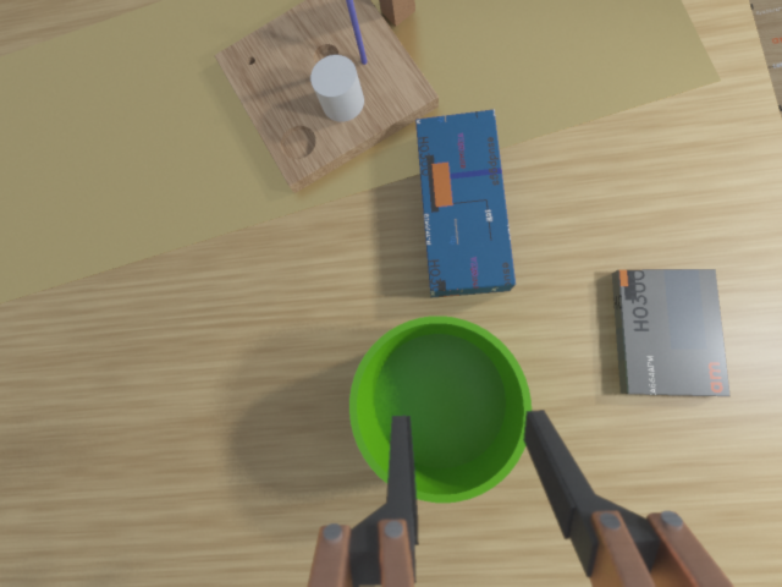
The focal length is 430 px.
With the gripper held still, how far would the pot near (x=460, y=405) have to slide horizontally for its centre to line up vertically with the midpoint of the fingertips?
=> about 11 millimeters
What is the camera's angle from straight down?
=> about 12 degrees
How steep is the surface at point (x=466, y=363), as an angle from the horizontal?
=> about 0 degrees
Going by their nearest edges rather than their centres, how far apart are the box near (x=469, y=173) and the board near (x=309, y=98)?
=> about 14 millimeters
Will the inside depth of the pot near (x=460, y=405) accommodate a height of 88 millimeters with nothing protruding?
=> no
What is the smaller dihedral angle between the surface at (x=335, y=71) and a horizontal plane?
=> about 0 degrees
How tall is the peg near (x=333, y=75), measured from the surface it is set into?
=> about 32 millimeters
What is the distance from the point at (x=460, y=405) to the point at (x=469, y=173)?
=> about 166 millimeters
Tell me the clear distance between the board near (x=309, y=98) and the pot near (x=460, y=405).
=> about 148 millimeters
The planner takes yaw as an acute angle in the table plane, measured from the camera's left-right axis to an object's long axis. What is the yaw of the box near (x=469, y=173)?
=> about 86 degrees
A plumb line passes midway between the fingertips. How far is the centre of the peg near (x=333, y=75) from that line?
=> about 247 millimeters
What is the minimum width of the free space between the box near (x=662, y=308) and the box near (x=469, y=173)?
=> about 73 millimeters
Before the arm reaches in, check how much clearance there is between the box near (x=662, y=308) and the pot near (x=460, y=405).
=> about 74 millimeters
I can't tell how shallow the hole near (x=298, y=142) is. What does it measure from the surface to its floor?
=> about 6 millimeters
